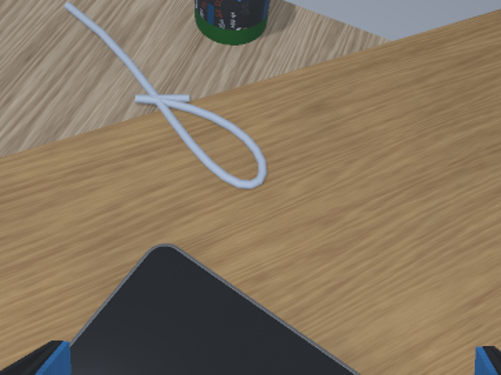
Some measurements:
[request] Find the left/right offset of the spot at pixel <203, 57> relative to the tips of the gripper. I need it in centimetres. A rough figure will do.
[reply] 6 centimetres to the left
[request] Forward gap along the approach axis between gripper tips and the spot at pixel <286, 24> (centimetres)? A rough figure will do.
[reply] about 24 centimetres
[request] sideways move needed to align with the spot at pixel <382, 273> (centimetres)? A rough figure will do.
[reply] 5 centimetres to the right
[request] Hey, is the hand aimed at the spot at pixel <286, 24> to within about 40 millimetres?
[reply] no
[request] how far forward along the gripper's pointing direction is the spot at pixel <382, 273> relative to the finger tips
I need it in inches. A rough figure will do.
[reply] about 5 inches
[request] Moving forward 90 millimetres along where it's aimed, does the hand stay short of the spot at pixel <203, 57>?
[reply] yes
